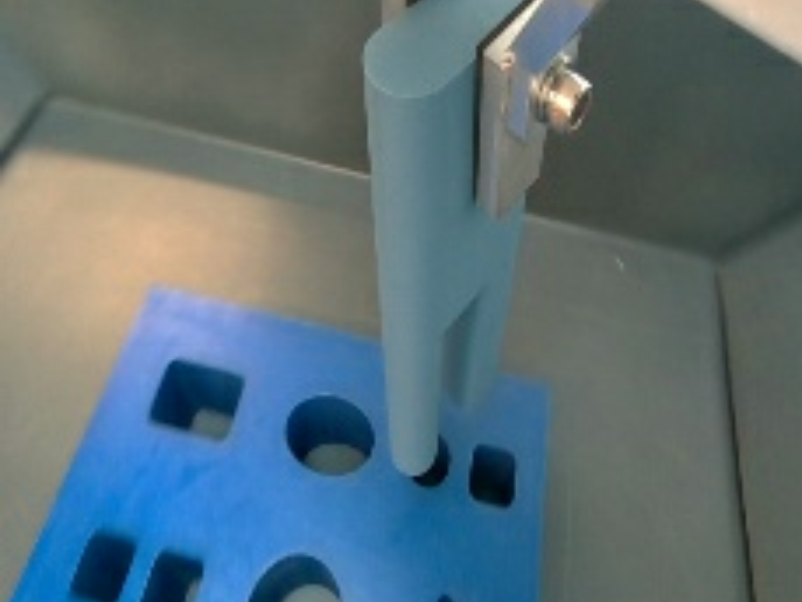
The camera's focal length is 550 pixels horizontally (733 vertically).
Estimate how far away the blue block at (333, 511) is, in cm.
26.2
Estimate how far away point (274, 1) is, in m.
0.365
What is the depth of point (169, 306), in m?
0.305
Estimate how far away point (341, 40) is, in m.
0.373
